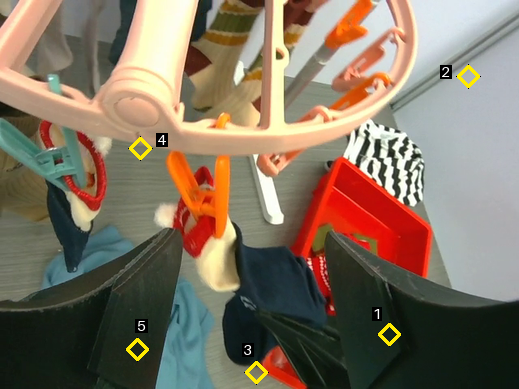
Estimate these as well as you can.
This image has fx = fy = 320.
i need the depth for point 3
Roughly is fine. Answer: 512 mm
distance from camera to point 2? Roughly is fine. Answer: 815 mm
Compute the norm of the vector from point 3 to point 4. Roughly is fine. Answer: 422 mm
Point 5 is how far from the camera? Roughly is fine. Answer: 93 mm
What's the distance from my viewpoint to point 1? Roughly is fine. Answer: 77 mm
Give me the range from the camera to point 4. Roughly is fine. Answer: 553 mm
